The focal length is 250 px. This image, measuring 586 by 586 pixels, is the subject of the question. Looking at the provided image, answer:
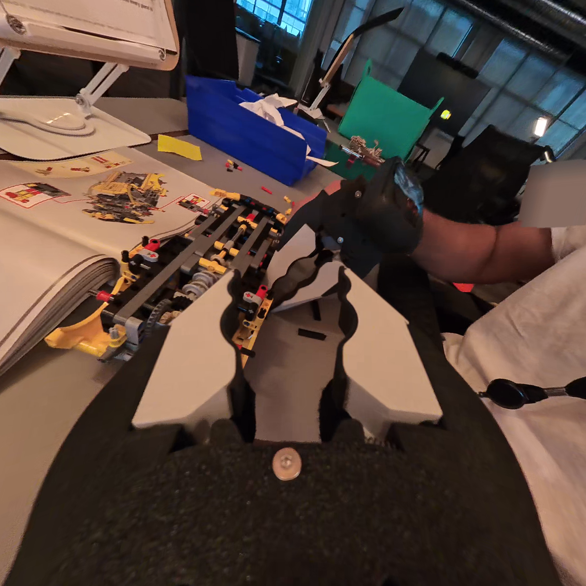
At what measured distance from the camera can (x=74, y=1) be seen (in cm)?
27.8

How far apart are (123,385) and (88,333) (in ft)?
0.463

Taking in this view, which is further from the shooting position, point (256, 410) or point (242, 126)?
point (242, 126)

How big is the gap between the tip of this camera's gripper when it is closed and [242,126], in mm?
502

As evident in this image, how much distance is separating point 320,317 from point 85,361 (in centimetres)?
22.9

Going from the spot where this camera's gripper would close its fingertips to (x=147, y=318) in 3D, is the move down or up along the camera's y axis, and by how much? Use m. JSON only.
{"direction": "down", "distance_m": 0.032}

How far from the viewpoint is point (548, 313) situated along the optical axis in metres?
0.282

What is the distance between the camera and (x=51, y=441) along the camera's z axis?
15.2 centimetres

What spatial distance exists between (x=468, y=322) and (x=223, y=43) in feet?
5.409

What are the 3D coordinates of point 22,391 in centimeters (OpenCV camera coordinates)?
(-17.9, 6.5, 16.3)

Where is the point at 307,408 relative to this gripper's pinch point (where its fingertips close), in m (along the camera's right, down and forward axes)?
(0.014, 0.121, 0.074)

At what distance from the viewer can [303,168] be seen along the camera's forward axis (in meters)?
0.536

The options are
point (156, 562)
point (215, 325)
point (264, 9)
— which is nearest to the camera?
point (156, 562)

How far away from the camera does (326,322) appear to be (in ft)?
1.024

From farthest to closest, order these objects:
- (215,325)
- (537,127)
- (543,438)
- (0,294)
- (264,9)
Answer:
(264,9)
(537,127)
(543,438)
(0,294)
(215,325)

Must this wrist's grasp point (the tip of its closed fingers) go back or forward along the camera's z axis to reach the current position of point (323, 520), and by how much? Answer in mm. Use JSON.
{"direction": "back", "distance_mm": 110}

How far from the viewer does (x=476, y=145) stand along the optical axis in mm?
1214

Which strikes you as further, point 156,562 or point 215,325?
point 215,325

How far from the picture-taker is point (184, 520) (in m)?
0.042

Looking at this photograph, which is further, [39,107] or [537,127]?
[537,127]

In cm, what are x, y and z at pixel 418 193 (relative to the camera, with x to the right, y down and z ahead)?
(8.4, -6.7, 16.4)

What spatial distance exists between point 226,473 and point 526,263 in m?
0.460

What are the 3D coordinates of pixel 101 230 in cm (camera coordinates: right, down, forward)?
(-19.4, -6.3, 24.9)

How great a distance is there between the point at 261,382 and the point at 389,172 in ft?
0.646

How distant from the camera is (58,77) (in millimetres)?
2086

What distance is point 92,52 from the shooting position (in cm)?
29.7

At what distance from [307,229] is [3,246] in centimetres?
23.6
